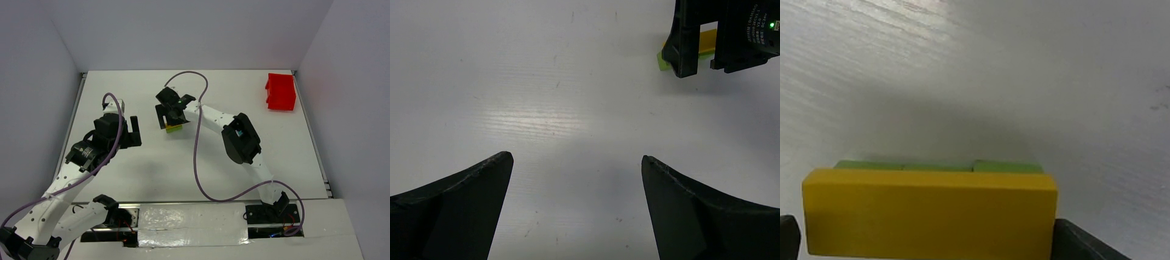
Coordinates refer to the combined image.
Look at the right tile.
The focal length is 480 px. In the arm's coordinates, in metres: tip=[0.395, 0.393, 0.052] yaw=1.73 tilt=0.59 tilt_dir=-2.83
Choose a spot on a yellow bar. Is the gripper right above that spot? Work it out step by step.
Yellow bar: at (929, 214)
Going straight down, the gripper lands at: (920, 229)
Offset right in the picture ≈ 0.003 m
Offset up in the picture ≈ 0.008 m
Picture right, in the arm's axes = (cos(yaw), sin(yaw)) = (cos(1.73), sin(1.73)) = (-0.159, 0.987)
Picture up, in the arm's axes = (-sin(yaw), cos(yaw)) = (-0.987, -0.159)
Move = offset right × picture right + offset up × picture up = 0.003 × (-0.159, 0.987) + 0.008 × (-0.987, -0.159) = (-0.008, 0.002) m
Goal = tip + move = (0.395, 0.393) + (-0.008, 0.002) = (0.387, 0.395) m
Length of the move = √((-0.008)² + 0.002²) = 0.008 m
Lined up (within 0.02 m)? 0.008 < 0.02, so yes
